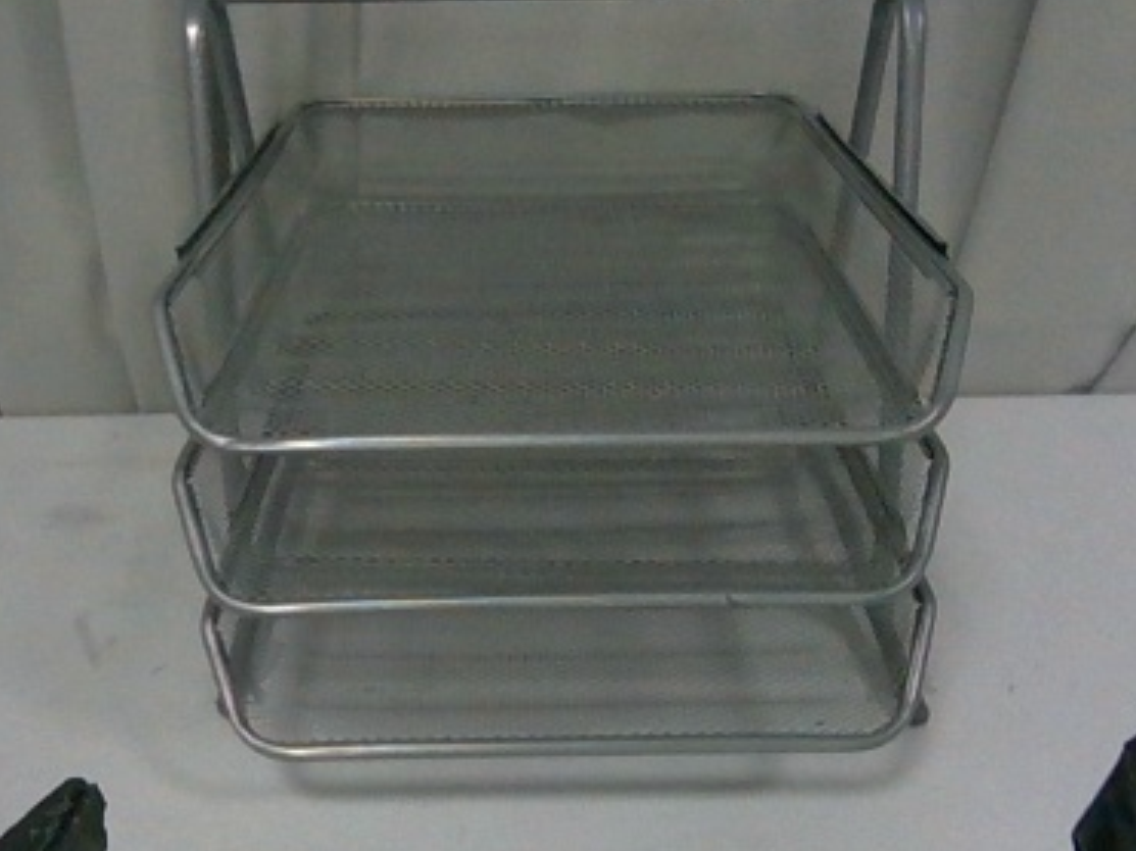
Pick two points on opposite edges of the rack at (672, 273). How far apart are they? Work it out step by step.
True size ≈ 25.7 cm
Edge pixels: (171, 375), (961, 361)
Apparent size = √((961 - 171)² + (375 - 361)²) = 790 px
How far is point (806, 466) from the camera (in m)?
0.681
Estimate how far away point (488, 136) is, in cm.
63.5
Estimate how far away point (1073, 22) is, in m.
0.602
